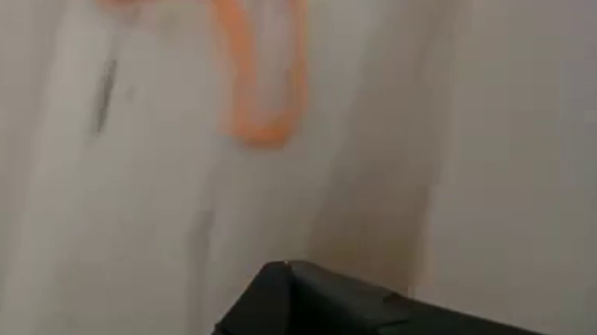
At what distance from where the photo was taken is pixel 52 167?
10.8cm

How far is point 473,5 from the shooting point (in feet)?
0.39

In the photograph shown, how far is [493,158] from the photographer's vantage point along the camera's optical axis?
11.6cm

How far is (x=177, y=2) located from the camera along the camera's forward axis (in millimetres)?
115

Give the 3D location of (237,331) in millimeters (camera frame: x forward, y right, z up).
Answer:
(71, -9, -23)

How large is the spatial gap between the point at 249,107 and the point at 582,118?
7.2 cm

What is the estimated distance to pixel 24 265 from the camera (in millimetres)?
105

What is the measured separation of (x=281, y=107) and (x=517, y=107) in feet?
0.17

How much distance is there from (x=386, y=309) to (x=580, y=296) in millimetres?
56

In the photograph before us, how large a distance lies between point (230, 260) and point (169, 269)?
1.4cm

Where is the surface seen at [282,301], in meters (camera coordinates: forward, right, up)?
(0.082, -0.003, -0.022)

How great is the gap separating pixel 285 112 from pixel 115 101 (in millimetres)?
38

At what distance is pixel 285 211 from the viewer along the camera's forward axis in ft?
0.37

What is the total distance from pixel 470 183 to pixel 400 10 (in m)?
0.04

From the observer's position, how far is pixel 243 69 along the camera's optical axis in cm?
11.4

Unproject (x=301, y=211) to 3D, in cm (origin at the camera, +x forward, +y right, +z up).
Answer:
(11.2, 0.0, -1.0)

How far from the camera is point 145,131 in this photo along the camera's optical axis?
0.364 feet

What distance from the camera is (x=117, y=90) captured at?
0.11 m
